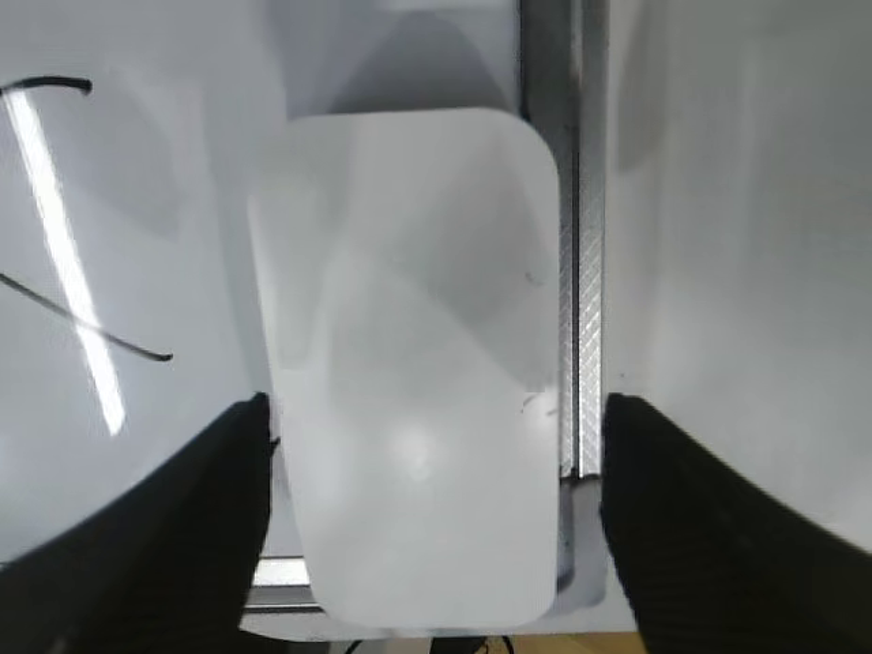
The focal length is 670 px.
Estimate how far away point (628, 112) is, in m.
0.155
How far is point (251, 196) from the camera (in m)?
0.130
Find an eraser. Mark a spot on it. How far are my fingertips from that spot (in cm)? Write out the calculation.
Where the fingertips would meet: at (432, 442), depth ≈ 12.1 cm
Eraser: at (414, 369), depth ≈ 13.7 cm
Forward = object depth − fingertip depth = 13.7 − 12.1 = 1.6 cm
Right of the fingertips ≈ -0.4 cm
Down from the fingertips ≈ -1.1 cm
Straight-line distance = √(forward² + right² + down²) = √(1.6² + (-0.4)² + (-1.1)²) = 2.0 cm
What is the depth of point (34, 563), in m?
0.072
